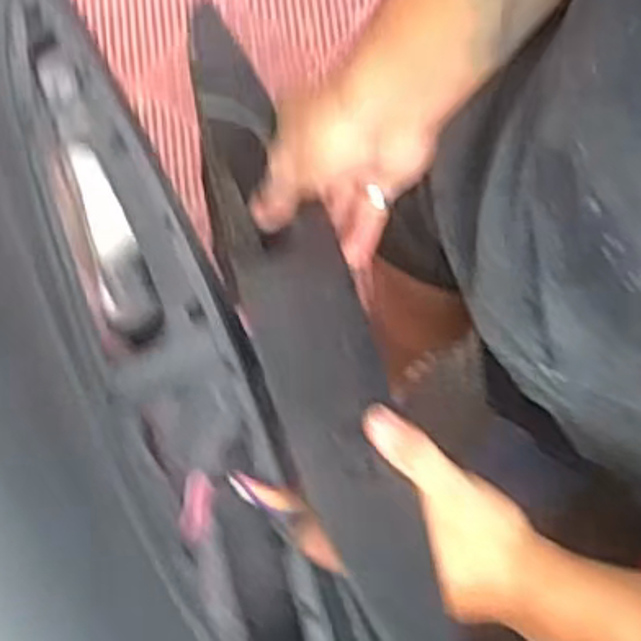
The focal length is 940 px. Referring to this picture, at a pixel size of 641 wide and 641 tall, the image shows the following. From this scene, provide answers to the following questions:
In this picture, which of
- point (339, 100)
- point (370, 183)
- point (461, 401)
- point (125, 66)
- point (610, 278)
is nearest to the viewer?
point (610, 278)

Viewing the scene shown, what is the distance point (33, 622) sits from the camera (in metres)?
0.366

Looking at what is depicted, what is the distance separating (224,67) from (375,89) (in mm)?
195

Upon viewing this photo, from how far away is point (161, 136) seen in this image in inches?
57.69

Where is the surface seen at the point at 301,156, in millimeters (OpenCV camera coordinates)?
(-11, -95, 547)

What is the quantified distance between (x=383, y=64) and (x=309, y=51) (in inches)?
40.62

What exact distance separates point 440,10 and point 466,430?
0.861m

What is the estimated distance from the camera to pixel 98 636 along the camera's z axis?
0.387 m

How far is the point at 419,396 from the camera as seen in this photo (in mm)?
1269

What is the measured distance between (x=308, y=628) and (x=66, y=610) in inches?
8.33

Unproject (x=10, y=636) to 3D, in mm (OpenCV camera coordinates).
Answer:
(-119, 121, 355)

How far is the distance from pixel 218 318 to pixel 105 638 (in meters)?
0.246

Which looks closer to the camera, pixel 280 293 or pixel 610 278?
pixel 610 278

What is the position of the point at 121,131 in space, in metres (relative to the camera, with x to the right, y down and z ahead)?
(-0.129, -0.122, 0.616)

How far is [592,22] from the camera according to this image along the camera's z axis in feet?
1.252

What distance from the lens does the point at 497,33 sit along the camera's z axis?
468mm

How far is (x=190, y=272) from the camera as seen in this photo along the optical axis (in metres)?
0.600

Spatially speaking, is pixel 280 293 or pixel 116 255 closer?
pixel 280 293

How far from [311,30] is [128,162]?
95.9 cm

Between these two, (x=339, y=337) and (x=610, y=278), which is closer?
(x=610, y=278)

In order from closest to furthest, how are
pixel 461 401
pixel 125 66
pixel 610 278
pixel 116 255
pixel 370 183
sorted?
pixel 610 278 → pixel 370 183 → pixel 116 255 → pixel 461 401 → pixel 125 66

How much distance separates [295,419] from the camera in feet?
1.657

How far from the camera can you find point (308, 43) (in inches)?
58.43
